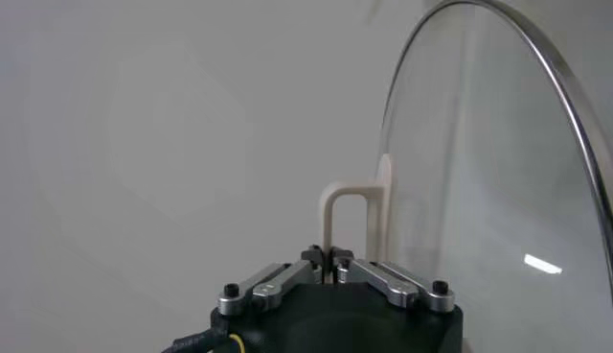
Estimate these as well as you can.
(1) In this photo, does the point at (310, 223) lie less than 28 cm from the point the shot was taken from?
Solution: No.
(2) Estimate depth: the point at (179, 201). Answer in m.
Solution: I'd estimate 0.587 m.
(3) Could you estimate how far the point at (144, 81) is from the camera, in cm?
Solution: Roughly 54.9 cm.
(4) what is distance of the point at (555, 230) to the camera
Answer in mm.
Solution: Estimated at 270 mm.
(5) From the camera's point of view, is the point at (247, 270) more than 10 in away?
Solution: Yes.
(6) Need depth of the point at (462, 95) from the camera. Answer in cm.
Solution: 46.5 cm from the camera.
